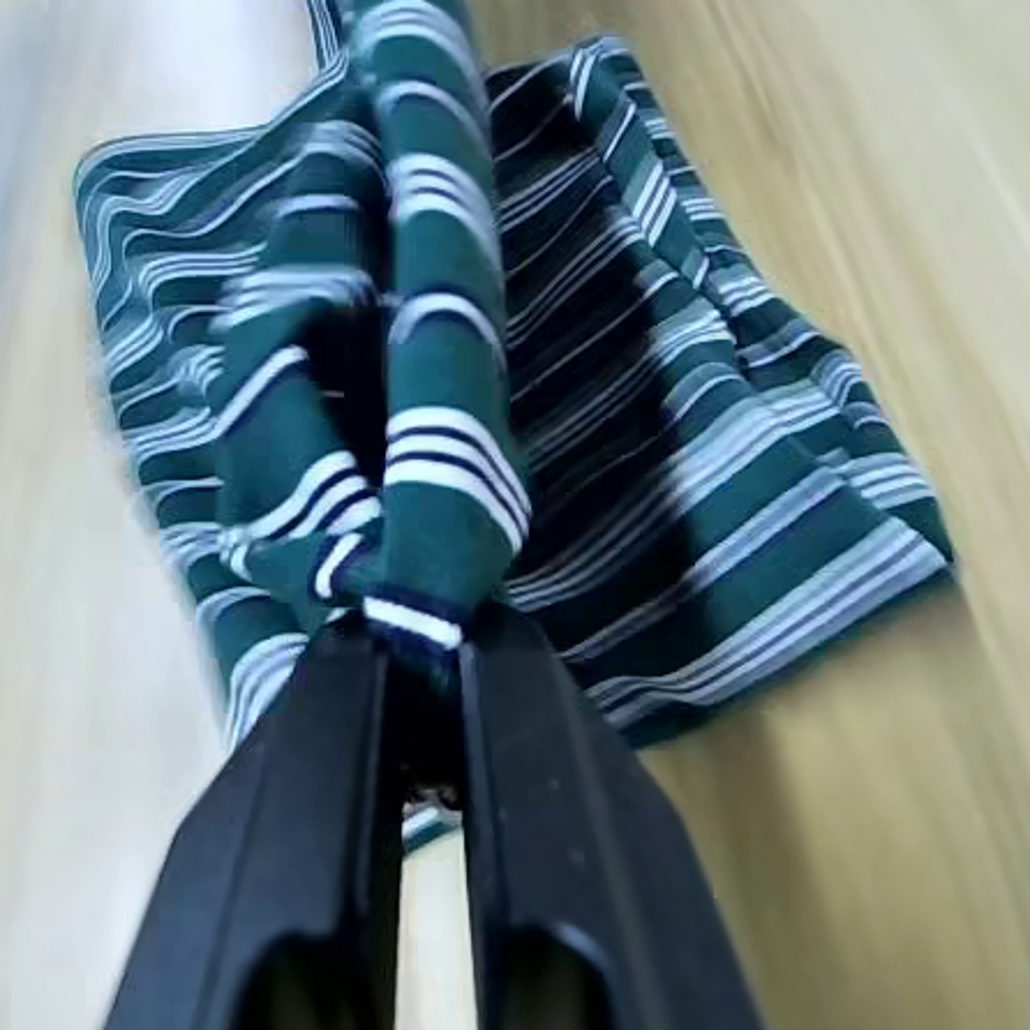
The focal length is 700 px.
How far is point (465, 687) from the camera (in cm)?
7.4
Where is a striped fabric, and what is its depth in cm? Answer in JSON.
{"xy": [451, 352], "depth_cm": 9.5}
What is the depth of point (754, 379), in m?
0.158
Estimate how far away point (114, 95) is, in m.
0.274
